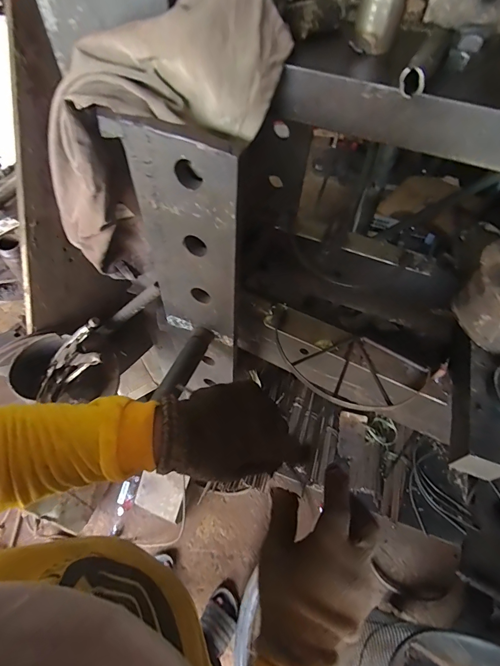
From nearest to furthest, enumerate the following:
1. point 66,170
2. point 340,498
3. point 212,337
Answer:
point 340,498, point 66,170, point 212,337

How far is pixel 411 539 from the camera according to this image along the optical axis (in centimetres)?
119.7

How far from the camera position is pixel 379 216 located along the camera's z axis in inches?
72.64

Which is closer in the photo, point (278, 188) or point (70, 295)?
point (70, 295)

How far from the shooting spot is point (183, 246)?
0.444m

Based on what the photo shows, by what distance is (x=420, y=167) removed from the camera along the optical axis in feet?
7.444

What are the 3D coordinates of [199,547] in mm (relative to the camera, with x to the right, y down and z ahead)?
(-169, 716, 1197)

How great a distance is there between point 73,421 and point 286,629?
25.3cm

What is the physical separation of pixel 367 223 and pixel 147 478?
114.1cm

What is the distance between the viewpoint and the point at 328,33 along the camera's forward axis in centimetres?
37.4

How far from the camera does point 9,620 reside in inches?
7.03

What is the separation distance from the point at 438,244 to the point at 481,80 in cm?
159.0

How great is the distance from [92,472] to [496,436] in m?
0.441

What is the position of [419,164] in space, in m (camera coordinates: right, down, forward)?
(1.070, -1.064, 2.261)

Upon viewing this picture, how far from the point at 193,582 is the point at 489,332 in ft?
3.763

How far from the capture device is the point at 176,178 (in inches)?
14.46

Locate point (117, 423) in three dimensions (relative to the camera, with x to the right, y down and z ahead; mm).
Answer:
(-118, 80, 319)

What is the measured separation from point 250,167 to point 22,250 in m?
0.411

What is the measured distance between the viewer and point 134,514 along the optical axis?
124.4 cm

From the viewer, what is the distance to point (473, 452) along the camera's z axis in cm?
40.9

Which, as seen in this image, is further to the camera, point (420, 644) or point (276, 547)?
point (420, 644)

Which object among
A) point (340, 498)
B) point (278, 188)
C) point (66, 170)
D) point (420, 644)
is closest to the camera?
point (340, 498)

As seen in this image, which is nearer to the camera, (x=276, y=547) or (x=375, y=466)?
(x=276, y=547)
